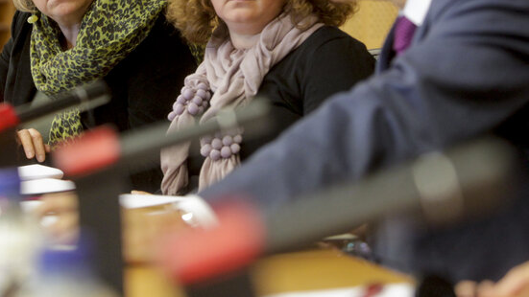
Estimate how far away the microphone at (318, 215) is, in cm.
106.7
